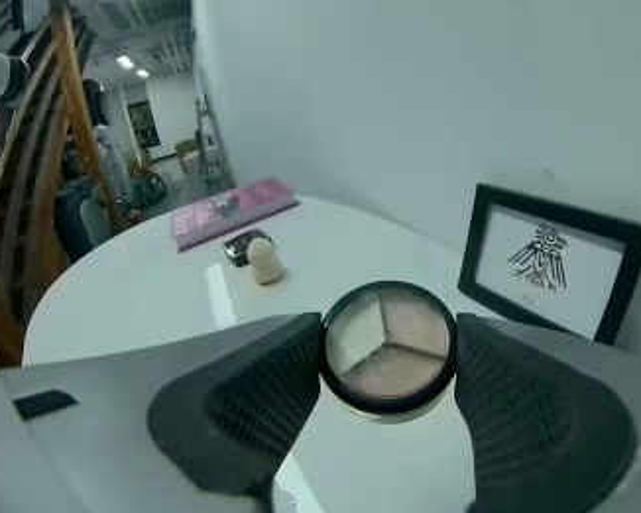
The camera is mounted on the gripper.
Point to a round powder compact.
<388, 350>
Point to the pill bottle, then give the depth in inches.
not in frame
Tell me the distance from the viewpoint to the sponge.
14.9 in
Can you measure the surface at <360, 268> to the surface at <282, 93>?
22.2 in
